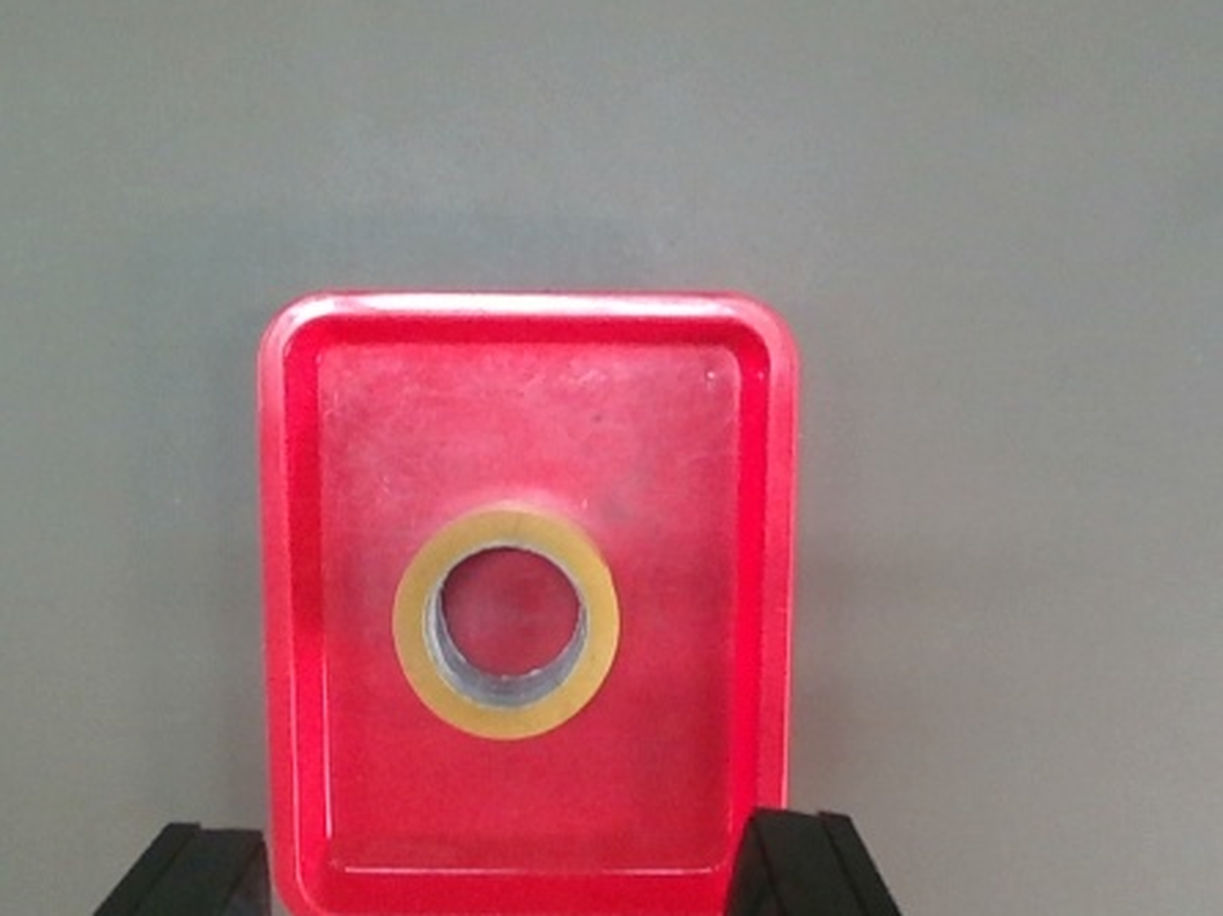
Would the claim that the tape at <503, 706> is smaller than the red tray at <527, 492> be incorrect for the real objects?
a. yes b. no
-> b. no
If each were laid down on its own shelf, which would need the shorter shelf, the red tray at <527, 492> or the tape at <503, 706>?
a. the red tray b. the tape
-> b. the tape
